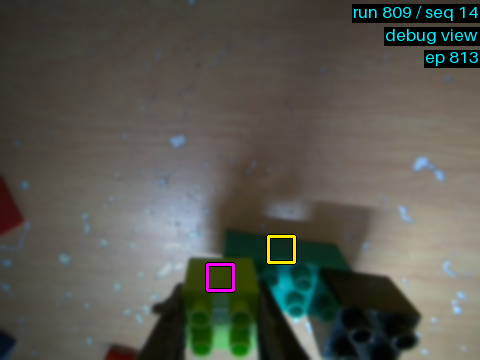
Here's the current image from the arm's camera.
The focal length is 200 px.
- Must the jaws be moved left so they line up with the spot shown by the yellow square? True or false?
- False.
